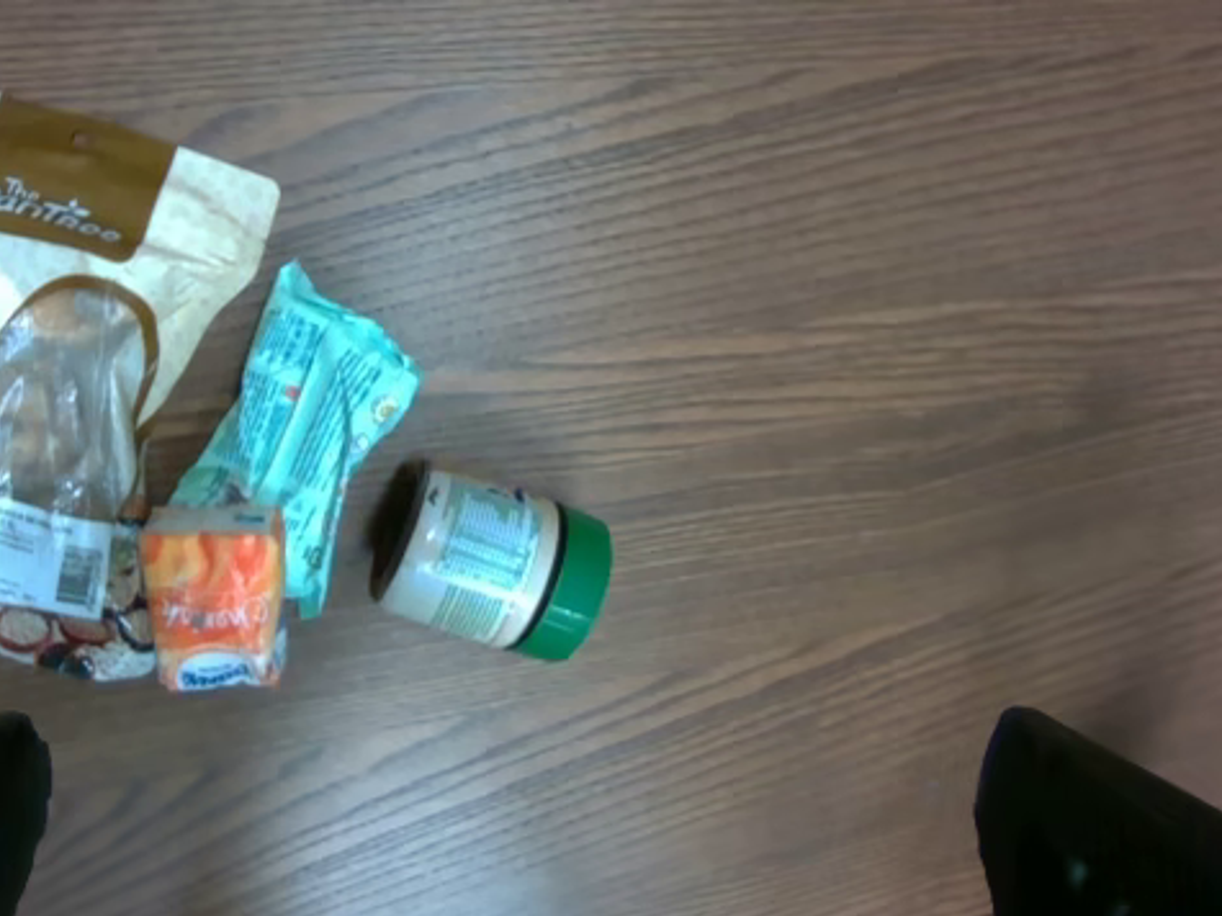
For the orange packet @ (214, 549), the width is 2.0 in.
The estimated width of the green-lidded white jar @ (495, 564) is 3.4 in.
The green-lidded white jar @ (495, 564) lies at roughly 12.7 in from the camera.
